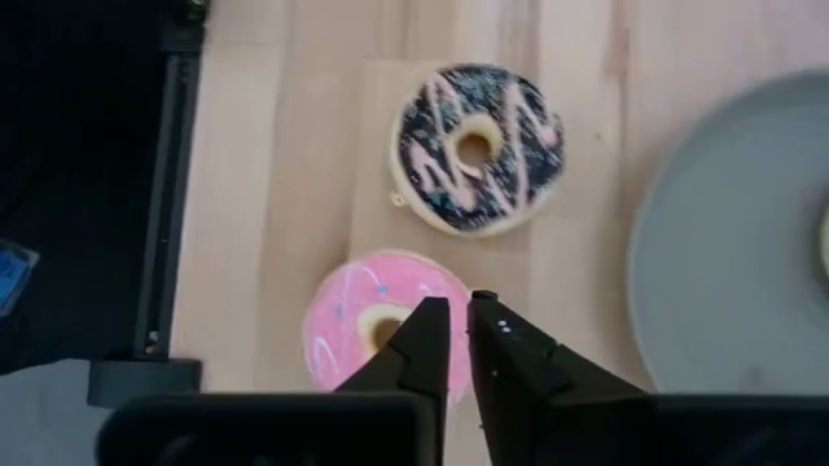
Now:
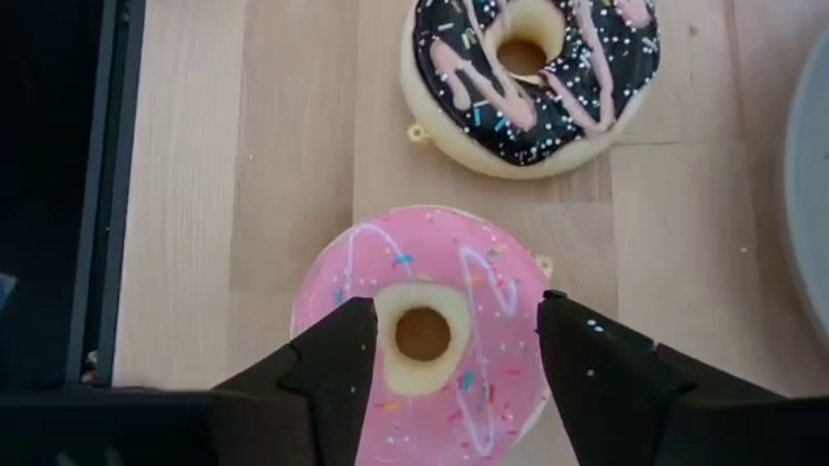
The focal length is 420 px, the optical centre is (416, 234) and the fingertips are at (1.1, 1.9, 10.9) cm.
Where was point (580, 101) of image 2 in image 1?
[505, 194]
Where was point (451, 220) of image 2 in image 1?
[414, 265]
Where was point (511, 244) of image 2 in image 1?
[453, 282]
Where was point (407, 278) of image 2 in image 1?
[383, 302]
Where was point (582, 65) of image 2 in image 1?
[508, 169]
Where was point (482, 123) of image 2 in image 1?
[440, 203]
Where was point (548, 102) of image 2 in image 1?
[484, 192]
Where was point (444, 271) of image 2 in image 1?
[406, 298]
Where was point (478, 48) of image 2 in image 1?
[441, 150]
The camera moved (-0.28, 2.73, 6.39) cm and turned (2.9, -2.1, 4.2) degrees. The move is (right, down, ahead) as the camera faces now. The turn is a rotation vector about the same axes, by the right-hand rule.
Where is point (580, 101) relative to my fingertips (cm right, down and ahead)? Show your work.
Same point in image 1: (505, 194)
Lens distortion: small
Without the rotation = (505, 194) rotated by (-2.9, 2.1, -4.2) degrees = (518, 208)
Parallax in y = 208 - 101 = 107 px
Pixels from centre = 208 - 234 = -26 px
Depth = (focal length * move down - pixels from centre * move ahead) / parallax = (420 * 2.73 - (-26) * 6.39) / 107 = (1146.6 - (-166.14)) / 107 = 1312.74 / 107 = 12.3 cm
Right of the camera = (x - centre x) * depth / focal length = (580 - 416) * 12.3 / 420 = 4.8 cm
Down from the camera = (y - centre y) * depth / focal length = (101 - 234) * 12.3 / 420 = -3.9 cm
Offset = (right, down, depth) - fingertips = (4.8, -3.9, 12.3) - (1.1, 1.9, 10.9) = (3.7, -5.8, 1.4) cm
Would the fingertips close on that exact spot? no
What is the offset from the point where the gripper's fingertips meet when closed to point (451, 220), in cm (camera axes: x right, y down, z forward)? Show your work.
Same point in image 1: (414, 265)
Lens distortion: small
Without the rotation = (414, 265) rotated by (-2.9, 2.1, -4.2) degrees = (432, 286)
Parallax in y = 286 - 220 = 66 px
Pixels from centre = 286 - 234 = 52 px
Depth = (focal length * move down - pixels from centre * move ahead) / parallax = (420 * 2.73 - 52 * 6.39) / 66 = (1146.6 - 332.28) / 66 = 814.32 / 66 = 12.3 cm
Right of the camera = (x - centre x) * depth / focal length = (451 - 416) * 12.3 / 420 = 1.0 cm
Down from the camera = (y - centre y) * depth / focal length = (220 - 234) * 12.3 / 420 = -0.4 cm
Offset = (right, down, depth) - fingertips = (1.0, -0.4, 12.3) - (1.1, 1.9, 10.9) = (-0.1, -2.3, 1.4) cm
Would the fingertips close on that exact spot? no
